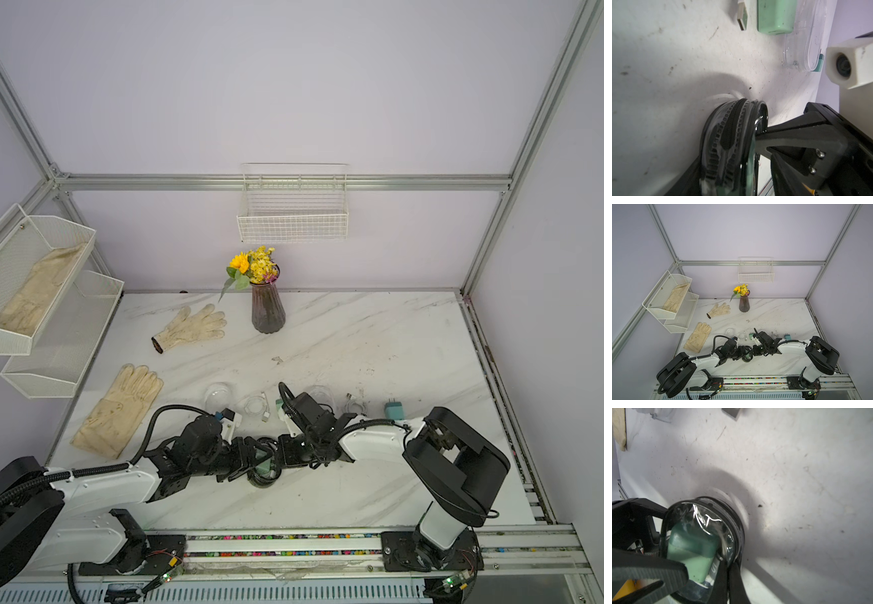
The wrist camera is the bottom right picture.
gripper tip distance to the mint green adapter @ (690, 549) (millimeters):
35
